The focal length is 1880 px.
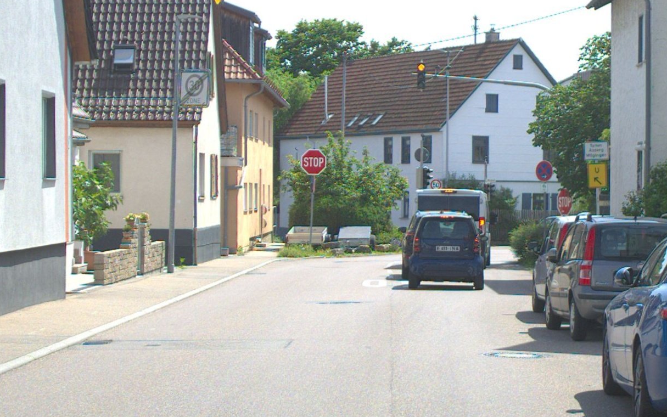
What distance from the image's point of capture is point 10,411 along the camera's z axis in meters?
14.8

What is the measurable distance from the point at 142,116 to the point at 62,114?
71.0 feet

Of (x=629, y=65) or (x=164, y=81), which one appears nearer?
(x=629, y=65)

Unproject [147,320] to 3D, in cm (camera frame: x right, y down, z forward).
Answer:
(-266, 159, 2693)

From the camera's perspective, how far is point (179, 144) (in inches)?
2020

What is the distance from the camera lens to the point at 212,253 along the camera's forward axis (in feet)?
168

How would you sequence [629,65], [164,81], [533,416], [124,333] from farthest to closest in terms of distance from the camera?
[164,81] → [629,65] → [124,333] → [533,416]

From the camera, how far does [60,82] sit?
2865 centimetres

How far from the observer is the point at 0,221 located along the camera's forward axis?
2444 centimetres

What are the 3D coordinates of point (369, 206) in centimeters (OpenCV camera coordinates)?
(135, -9, 7156)

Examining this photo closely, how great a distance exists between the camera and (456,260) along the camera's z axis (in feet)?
124

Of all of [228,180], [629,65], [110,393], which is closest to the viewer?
[110,393]

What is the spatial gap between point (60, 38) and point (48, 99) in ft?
4.31

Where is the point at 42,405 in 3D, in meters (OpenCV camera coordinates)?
(-2.36, 1.59, 15.25)

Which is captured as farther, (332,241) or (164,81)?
(332,241)

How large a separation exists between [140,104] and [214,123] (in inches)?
86.4

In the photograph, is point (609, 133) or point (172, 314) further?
point (609, 133)

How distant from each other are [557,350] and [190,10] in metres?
33.3

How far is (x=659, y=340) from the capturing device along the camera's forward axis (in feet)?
42.1

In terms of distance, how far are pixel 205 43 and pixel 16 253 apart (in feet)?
91.5

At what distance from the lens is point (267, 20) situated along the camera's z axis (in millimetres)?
71316

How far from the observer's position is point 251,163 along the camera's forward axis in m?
65.2

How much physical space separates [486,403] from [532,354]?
17.7 feet
